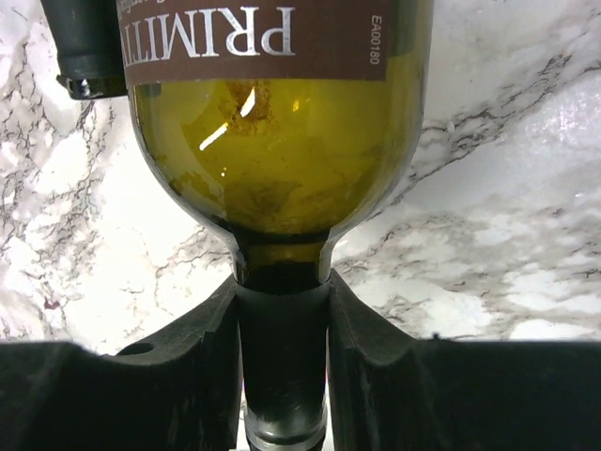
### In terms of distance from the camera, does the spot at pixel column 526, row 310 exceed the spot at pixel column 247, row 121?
Yes

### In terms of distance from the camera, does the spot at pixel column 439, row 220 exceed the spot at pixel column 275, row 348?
Yes

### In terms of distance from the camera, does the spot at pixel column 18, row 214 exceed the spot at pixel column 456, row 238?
Yes

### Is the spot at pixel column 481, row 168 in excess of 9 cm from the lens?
Yes

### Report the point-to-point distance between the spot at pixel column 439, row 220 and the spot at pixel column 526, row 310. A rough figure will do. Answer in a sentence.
The direct distance between the spot at pixel column 439, row 220 and the spot at pixel column 526, row 310 works out to 6 cm.

